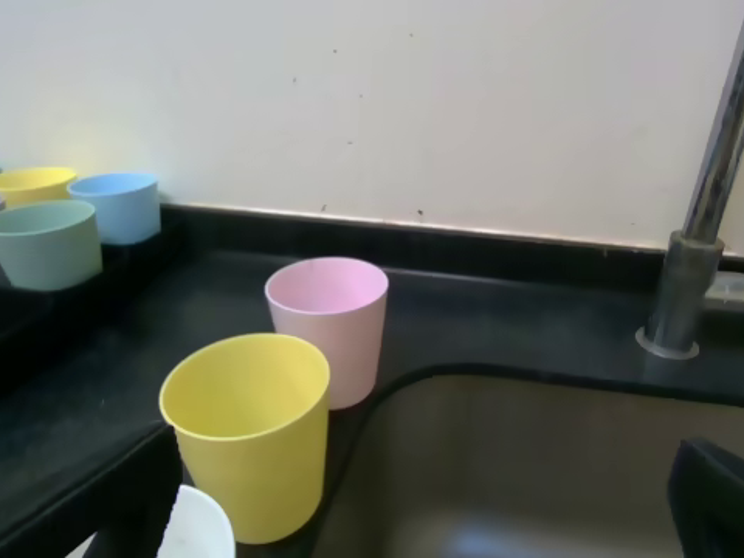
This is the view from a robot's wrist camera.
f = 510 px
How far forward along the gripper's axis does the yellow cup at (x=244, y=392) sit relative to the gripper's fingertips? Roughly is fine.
Approximately 5 inches
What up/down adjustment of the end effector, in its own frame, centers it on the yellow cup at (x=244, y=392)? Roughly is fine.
Down 4 inches
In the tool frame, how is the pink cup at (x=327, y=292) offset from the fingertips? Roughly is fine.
Left 3 inches, down 4 inches, forward 9 inches
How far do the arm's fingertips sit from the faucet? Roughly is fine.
Approximately 13 inches
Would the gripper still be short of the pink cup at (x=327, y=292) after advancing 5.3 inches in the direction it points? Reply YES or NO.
YES
